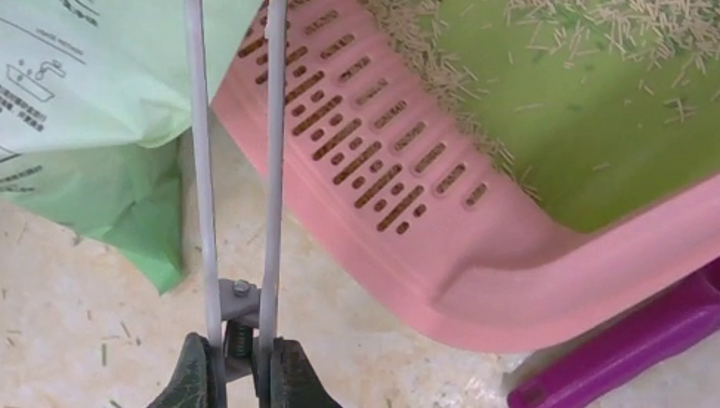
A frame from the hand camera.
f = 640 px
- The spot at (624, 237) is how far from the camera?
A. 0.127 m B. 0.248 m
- B.
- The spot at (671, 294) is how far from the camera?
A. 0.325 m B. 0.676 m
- A.
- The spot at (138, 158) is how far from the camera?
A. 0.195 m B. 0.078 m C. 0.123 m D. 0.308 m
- D.
